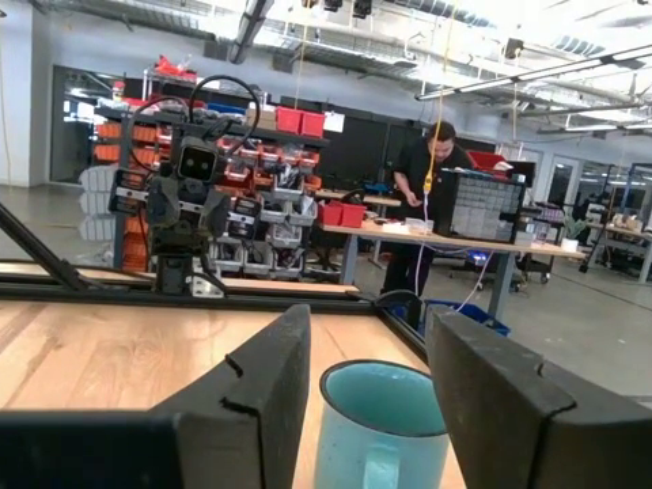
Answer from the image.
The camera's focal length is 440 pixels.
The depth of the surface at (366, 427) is 295 mm.
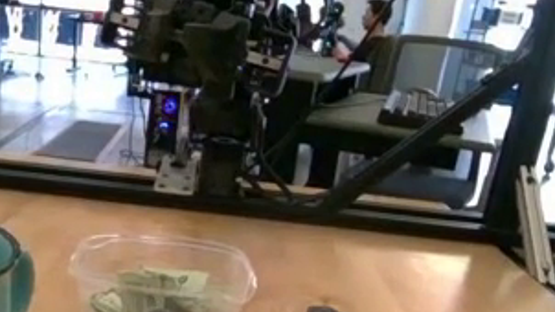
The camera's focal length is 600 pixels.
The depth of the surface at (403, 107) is 1226 mm.
